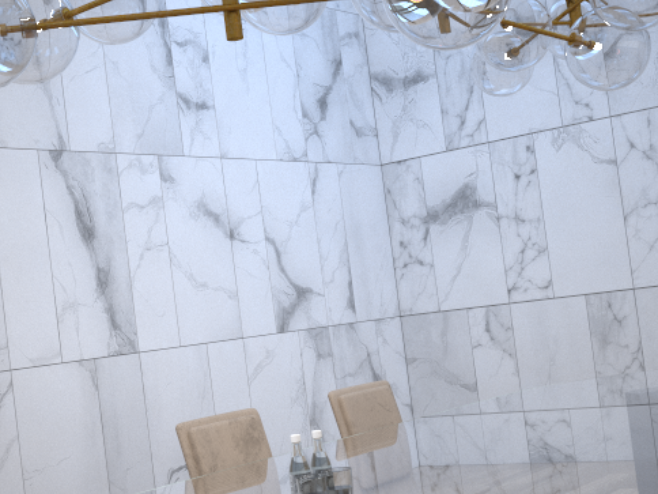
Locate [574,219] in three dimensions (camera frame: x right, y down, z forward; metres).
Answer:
(1.81, -0.20, 8.95)

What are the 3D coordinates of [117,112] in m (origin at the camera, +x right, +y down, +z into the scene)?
(-1.33, -0.85, 7.57)

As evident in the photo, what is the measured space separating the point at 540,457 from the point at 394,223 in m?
6.30

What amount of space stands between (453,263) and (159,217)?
9.10 feet

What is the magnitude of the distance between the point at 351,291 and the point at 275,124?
145cm

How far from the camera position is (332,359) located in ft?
29.7

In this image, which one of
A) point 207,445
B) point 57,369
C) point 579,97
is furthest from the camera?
point 579,97

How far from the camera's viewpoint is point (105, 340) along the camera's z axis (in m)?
7.22

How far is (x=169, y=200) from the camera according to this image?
7.84m

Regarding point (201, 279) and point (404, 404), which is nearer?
point (201, 279)

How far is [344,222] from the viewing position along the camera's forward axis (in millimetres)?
9403

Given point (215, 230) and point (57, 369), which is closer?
point (57, 369)

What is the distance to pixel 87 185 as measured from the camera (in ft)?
23.9

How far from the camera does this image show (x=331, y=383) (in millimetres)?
8982

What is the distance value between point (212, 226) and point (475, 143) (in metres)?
2.39

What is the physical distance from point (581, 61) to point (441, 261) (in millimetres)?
5622

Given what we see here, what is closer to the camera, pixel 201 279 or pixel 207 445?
pixel 207 445

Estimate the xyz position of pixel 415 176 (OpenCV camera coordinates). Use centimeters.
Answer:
(69, -57, 974)

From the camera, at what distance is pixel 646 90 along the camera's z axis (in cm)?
861

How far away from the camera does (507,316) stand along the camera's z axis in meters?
9.29

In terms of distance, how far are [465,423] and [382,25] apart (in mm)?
2123

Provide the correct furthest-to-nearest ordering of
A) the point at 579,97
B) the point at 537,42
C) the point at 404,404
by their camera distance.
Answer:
the point at 404,404 > the point at 579,97 > the point at 537,42

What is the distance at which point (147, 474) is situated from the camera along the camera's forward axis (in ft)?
24.1
